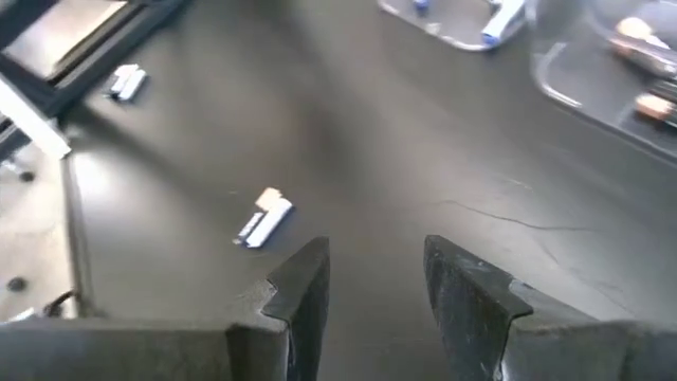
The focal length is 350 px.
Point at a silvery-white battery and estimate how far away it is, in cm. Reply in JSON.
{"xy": [273, 205], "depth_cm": 26.5}
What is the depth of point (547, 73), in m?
0.239
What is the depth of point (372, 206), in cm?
24.6
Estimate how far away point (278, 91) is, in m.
0.340
